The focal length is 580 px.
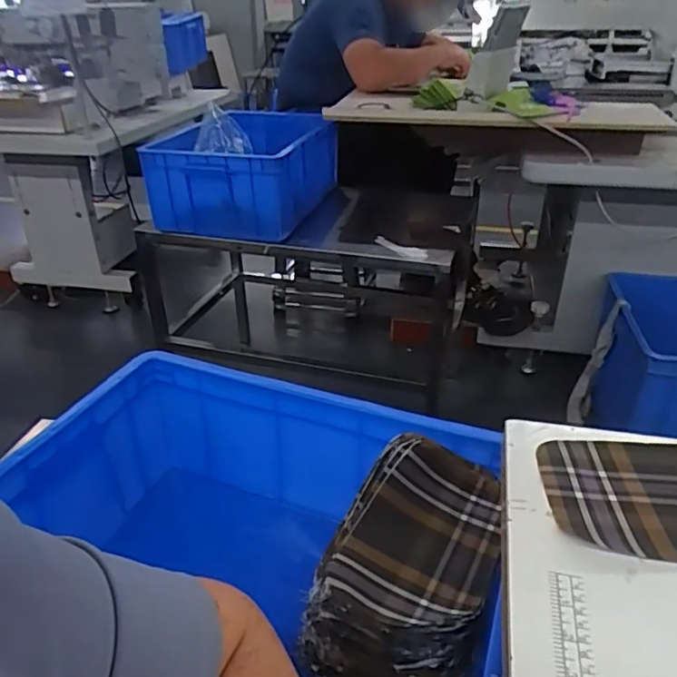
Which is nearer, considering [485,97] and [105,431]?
[105,431]

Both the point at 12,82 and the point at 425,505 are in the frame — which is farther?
the point at 12,82

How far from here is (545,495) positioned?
0.472 m

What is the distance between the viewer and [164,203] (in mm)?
1325

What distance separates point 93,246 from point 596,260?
1630 mm

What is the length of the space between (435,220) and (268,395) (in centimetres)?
90.5

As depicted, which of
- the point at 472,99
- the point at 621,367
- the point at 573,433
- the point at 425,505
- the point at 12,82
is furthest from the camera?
the point at 12,82

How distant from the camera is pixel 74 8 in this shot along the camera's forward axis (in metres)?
1.486

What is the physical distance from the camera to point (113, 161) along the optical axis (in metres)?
2.140

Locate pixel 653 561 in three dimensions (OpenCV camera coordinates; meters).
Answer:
(0.226, 0.160, 0.420)

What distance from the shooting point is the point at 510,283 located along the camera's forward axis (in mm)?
2588

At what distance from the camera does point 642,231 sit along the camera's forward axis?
161.5cm

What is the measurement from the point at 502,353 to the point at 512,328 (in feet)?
0.372

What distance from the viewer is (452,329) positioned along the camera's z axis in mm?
1991

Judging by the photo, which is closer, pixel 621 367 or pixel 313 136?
pixel 313 136

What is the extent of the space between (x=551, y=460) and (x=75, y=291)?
2010mm

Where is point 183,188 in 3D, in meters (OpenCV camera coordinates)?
(-0.339, -0.329, 1.279)

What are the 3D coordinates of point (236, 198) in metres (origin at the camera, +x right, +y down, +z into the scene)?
(-0.226, -0.310, 1.291)

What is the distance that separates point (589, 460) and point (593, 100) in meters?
1.335

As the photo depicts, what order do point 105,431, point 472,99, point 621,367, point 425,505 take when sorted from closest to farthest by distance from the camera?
point 425,505, point 105,431, point 472,99, point 621,367

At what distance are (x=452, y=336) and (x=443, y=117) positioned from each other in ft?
2.758

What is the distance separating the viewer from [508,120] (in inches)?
51.89

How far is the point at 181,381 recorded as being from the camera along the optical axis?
750mm
